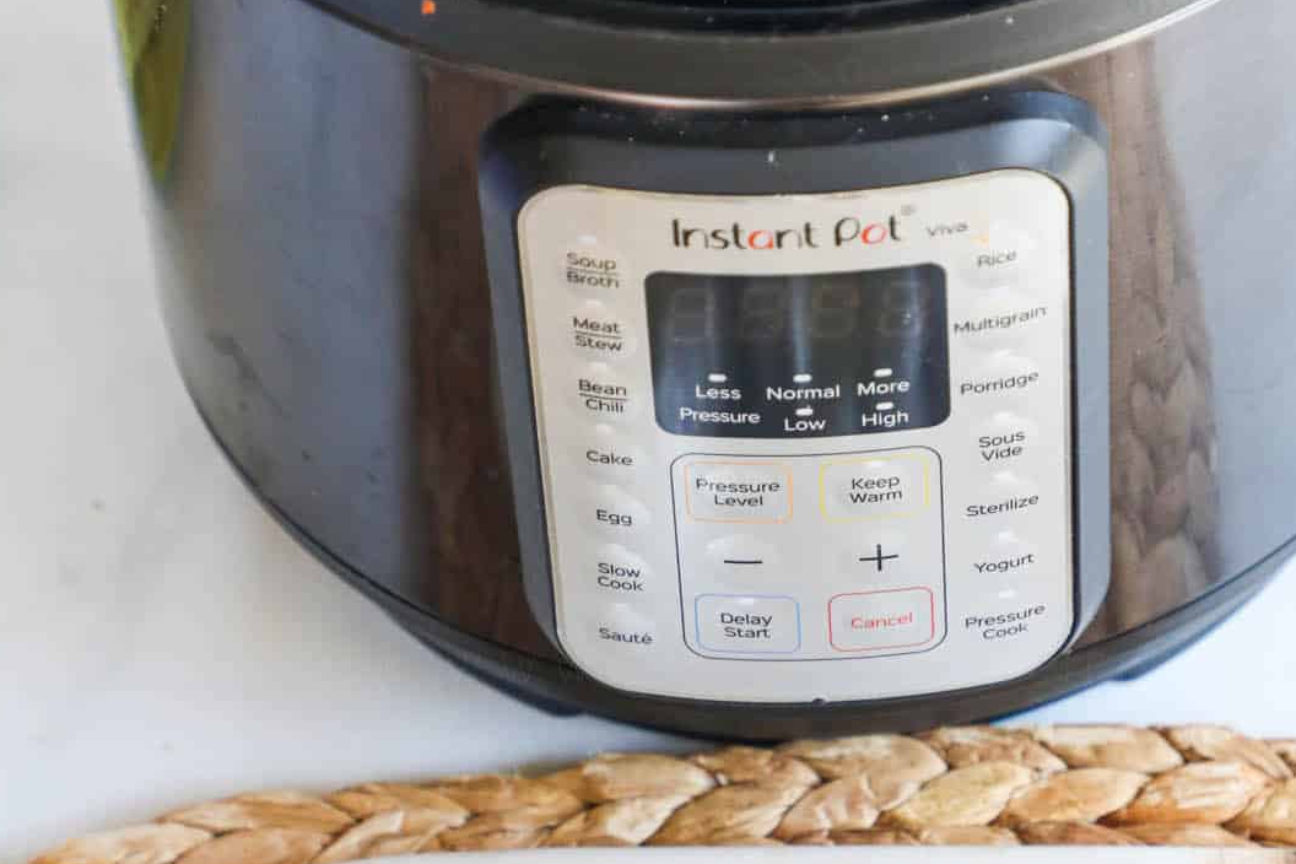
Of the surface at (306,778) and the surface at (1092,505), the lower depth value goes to the surface at (1092,505).
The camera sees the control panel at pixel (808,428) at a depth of 81 centimetres.
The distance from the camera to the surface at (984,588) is 86 centimetres.
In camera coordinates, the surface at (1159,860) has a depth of 91 centimetres.
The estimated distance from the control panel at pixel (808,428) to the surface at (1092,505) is 7 centimetres.
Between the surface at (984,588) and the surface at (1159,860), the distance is 9 centimetres.
